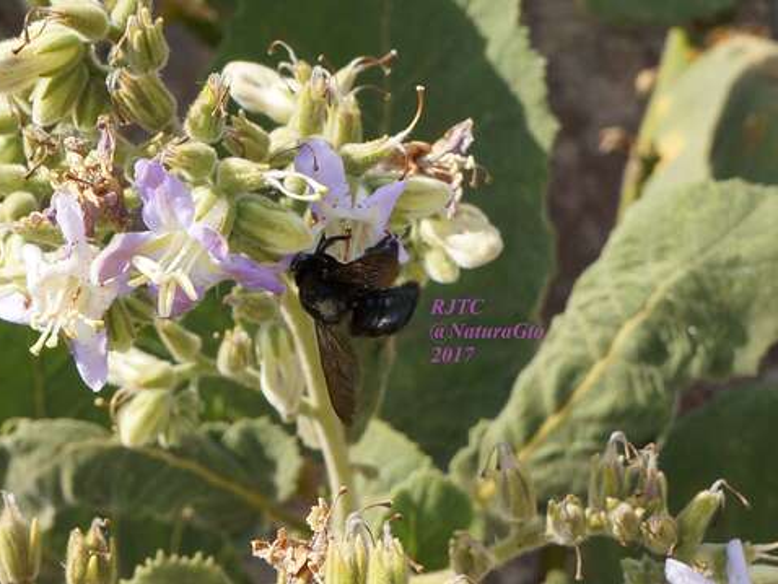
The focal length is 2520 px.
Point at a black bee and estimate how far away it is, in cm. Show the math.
Pixel: (352, 308)
Endpoints: (337, 415), (349, 236)
Size in pixels = sqrt((349 - 337)^2 + (415 - 236)^2) = 179 px
Physical size: about 2.9 cm
Distance = focal length * physical size / size in pixels = 2520 * 2.9 / 179 = 40.8 cm
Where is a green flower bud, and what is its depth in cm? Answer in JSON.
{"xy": [26, 59], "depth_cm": 38.9}
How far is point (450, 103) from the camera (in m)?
0.54
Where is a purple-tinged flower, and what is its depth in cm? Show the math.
Pixel: (64, 295)
Endpoints: (52, 197), (90, 387)
Size in pixels = sqrt((90 - 52)^2 + (387 - 197)^2) = 194 px
Physical size: about 3.0 cm
Distance = focal length * physical size / size in pixels = 2520 * 3.0 / 194 = 39.0 cm
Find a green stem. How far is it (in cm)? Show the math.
Pixel: (321, 407)
Endpoints: (290, 285), (349, 513)
Size in pixels = sqrt((349 - 290)^2 + (513 - 285)^2) = 236 px
Physical size: about 4.1 cm
Distance = focal length * physical size / size in pixels = 2520 * 4.1 / 236 = 43.8 cm
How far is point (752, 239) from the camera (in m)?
0.50
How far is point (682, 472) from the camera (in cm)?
51.7
